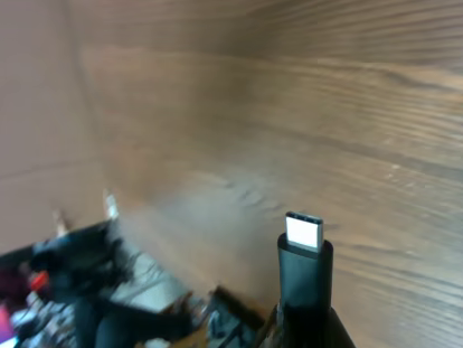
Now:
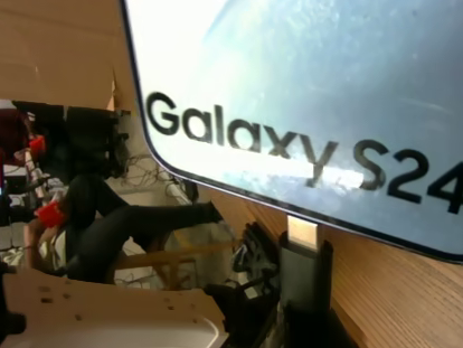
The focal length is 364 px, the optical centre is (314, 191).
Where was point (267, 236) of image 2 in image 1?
[232, 296]
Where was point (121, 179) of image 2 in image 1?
[129, 282]
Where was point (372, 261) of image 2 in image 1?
hidden
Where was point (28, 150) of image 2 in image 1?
[33, 290]
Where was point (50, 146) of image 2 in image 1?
[52, 278]
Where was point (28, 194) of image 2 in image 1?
[43, 332]
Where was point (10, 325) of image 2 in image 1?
moved
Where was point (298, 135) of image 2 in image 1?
moved
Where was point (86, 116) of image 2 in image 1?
[79, 237]
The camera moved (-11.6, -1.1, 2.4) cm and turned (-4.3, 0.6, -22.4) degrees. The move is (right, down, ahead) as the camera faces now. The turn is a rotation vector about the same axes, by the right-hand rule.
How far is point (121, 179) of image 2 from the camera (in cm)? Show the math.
In image 1: (129, 282)
Lens distortion: small
Corrected for the turn = (129, 282) rotated by (4.3, -0.6, 22.4) degrees = (110, 177)
Shift in x = 110 - 121 = -11 px
Pixels from centre = 110 - 314 = -204 px
Depth = (focal length * move right - pixels from centre * move ahead) / shift = (364 * (-11.6) - (-204) * 2.4) / (-11) = (-4222.4 - (-489.6)) / (-11) = -3732.8 / (-11) = 339.3 cm
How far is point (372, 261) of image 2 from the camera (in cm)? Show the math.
In image 1: hidden, so can't triangulate
Depth: about 42.3 cm
